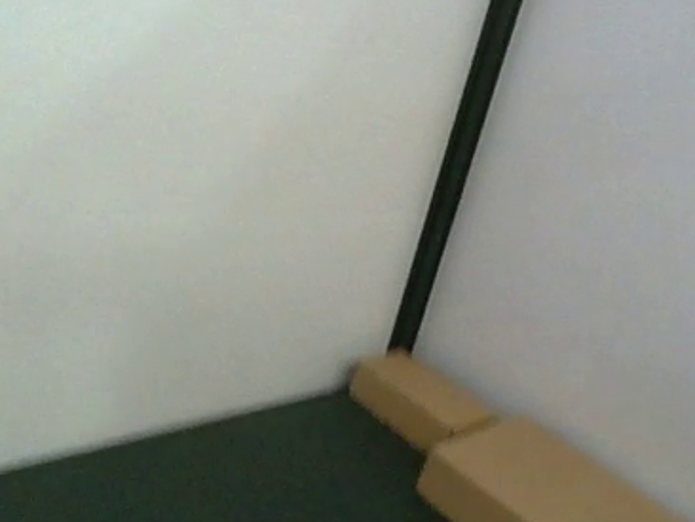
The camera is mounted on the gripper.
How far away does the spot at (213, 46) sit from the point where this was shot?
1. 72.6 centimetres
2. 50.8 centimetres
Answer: 1
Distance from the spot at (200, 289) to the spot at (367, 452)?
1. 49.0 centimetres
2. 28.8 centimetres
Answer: 2
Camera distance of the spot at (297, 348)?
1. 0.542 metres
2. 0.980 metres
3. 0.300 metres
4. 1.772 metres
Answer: 2
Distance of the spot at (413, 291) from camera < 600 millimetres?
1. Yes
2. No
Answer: 2
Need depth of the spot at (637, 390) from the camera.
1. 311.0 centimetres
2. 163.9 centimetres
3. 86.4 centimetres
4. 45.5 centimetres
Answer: 3
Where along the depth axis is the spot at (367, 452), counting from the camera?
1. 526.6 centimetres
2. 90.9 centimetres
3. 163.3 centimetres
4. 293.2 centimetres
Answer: 2
